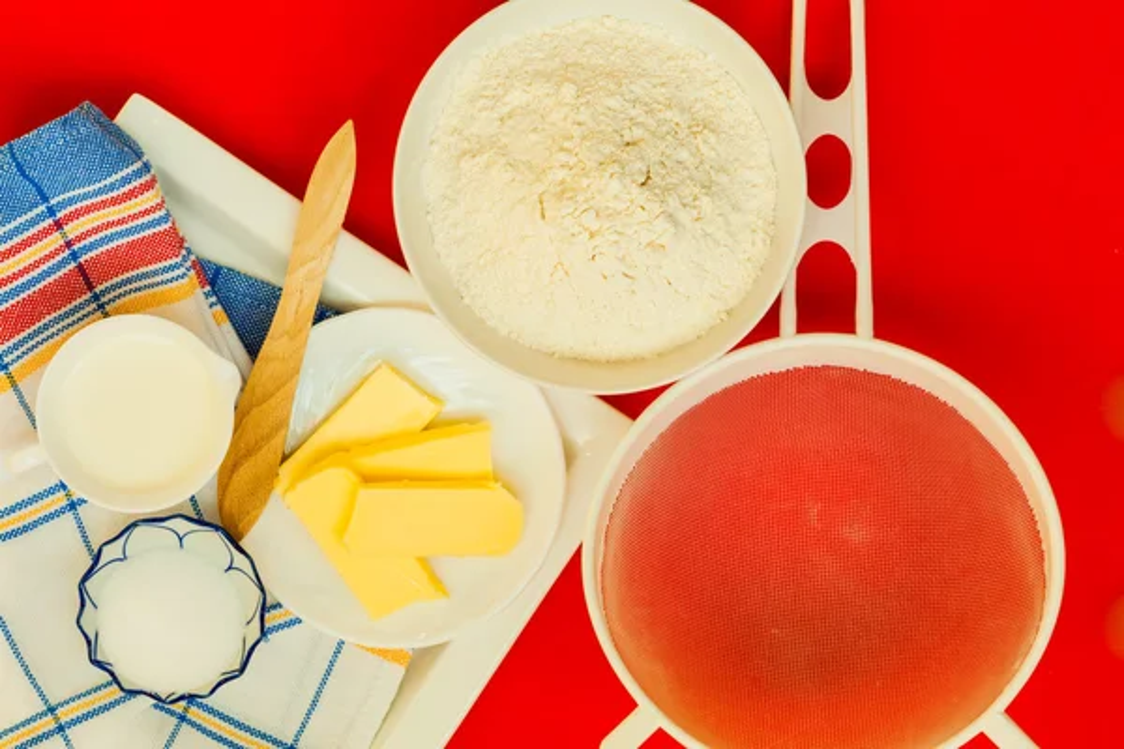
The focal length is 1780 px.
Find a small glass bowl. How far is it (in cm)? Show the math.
Pixel: (188, 543)
Edge pixels: (79, 587), (265, 592)
Size in pixels = √((265 - 79)² + (592 - 587)²) = 186 px
True size ≈ 8.4 cm
Depth = focal length × true size / size in pixels = 1780 × 8.4 / 186 = 80.4 cm
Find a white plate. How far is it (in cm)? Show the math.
Pixel: (465, 403)
Edge pixels: (383, 646), (446, 328)
Size in pixels = √((446 - 383)² + (646 - 328)²) = 324 px
True size ≈ 15.0 cm
Depth = focal length × true size / size in pixels = 1780 × 15.0 / 324 = 82.4 cm
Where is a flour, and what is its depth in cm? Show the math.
Pixel: (602, 190)
Edge pixels: (437, 126), (767, 253)
Size in pixels = √((767 - 437)² + (253 - 126)²) = 354 px
True size ≈ 15.3 cm
Depth = focal length × true size / size in pixels = 1780 × 15.3 / 354 = 76.9 cm
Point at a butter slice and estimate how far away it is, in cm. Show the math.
Pixel: (433, 519)
Edge pixels: (349, 523), (521, 517)
Size in pixels = √((521 - 349)² + (523 - 517)²) = 172 px
True size ≈ 7.8 cm
Depth = focal length × true size / size in pixels = 1780 × 7.8 / 172 = 80.7 cm
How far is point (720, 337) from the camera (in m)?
0.774
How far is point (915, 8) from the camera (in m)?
0.851
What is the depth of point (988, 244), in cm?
84.6
